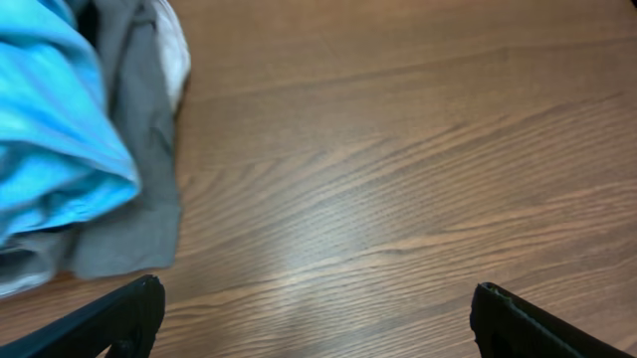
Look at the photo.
Could you check whether the grey garment near x=120, y=244 is right or left of the gripper in this image?
=> left
Assuming the cloth near x=171, y=39 stays put, should the grey garment near x=120, y=244 be carried down or up in the picture to reach it?
=> up
Assuming the blue garment near x=70, y=178 stays put, should the cloth near x=171, y=39 be carried down or up in the picture to reach it?
=> down
Tell me: left or right, which way does the blue garment near x=70, y=178 have to move in this photo to be in line with the gripper?
=> right
Looking at the blue garment near x=70, y=178, would the cloth near x=171, y=39 have to come closer to the camera or go farther from it to end up there?
=> closer
In the frame, are the gripper jaws left or right of the cloth near x=171, y=39?
=> right
Say the robot moves its gripper 25 cm forward in the direction it's pointing. Would the fingertips end up short of where they'd be level with the grey garment near x=120, y=244?
=> No.
